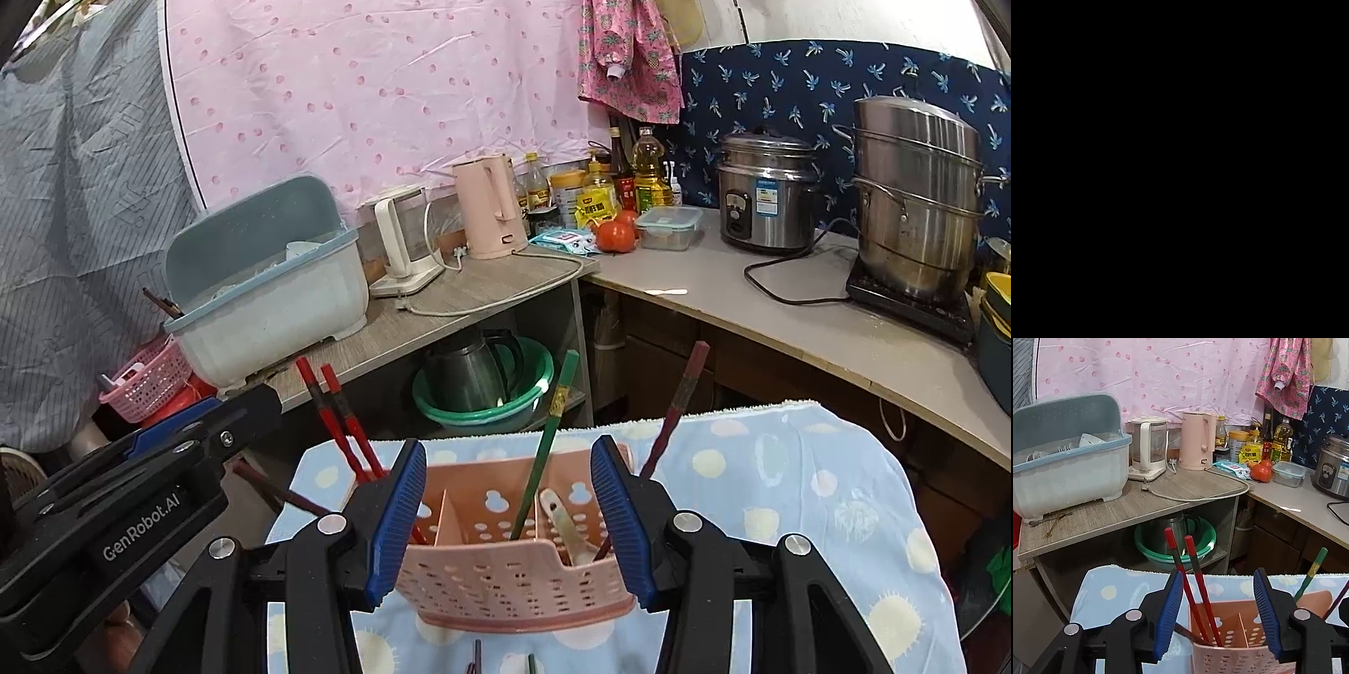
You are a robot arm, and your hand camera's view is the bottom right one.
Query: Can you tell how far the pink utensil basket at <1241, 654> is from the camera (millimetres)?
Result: ~181 mm
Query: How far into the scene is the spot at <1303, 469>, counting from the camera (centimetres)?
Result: ~88 cm
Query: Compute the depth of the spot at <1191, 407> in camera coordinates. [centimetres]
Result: ~94 cm
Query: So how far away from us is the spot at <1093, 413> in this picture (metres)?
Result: ~0.65 m
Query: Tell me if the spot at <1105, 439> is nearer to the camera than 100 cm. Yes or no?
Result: Yes
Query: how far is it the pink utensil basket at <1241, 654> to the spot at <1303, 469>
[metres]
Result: ~0.92 m
